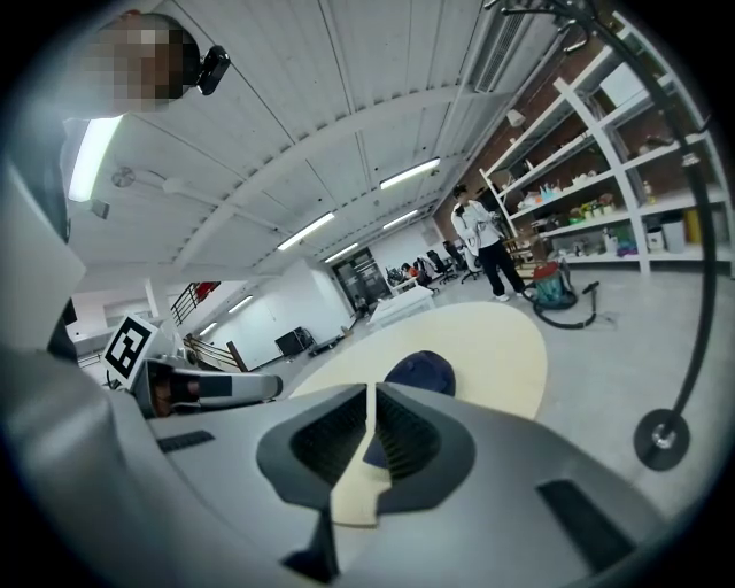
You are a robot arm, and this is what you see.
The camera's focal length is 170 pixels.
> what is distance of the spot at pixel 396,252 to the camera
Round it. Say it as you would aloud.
five hundred four centimetres
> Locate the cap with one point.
422,370
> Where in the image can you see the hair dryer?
not visible
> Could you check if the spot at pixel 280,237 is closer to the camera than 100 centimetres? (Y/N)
N
